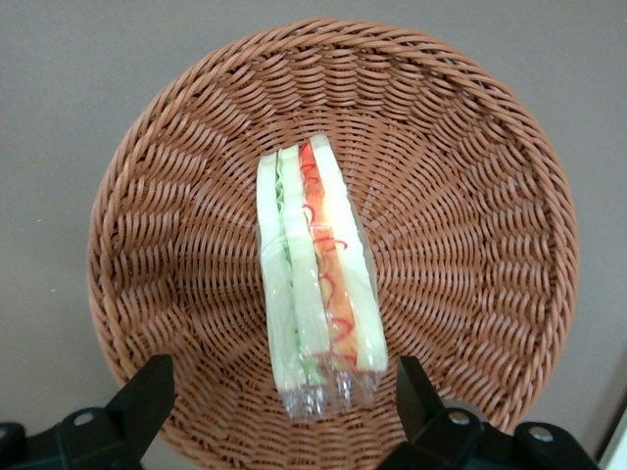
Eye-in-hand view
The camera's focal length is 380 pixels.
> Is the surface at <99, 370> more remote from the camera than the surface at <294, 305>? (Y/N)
Y
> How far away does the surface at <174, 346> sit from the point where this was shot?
25.4 centimetres
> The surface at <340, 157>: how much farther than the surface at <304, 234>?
8.7 centimetres
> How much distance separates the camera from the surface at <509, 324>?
25.2 centimetres
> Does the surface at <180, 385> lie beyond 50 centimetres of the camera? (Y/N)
N
